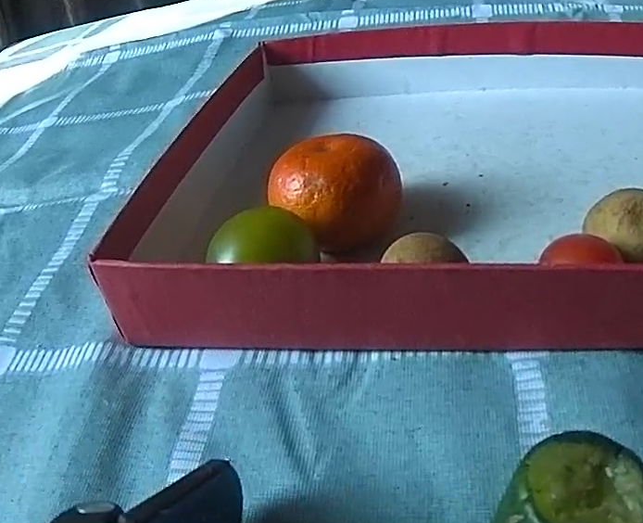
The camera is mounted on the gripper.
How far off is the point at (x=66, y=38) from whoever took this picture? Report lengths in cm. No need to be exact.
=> 61 cm.
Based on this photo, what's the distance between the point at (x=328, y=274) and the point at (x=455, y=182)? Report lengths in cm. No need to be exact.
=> 10 cm.
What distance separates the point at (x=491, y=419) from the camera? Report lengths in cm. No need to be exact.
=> 17 cm.
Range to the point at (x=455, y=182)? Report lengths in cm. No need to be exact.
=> 26 cm.
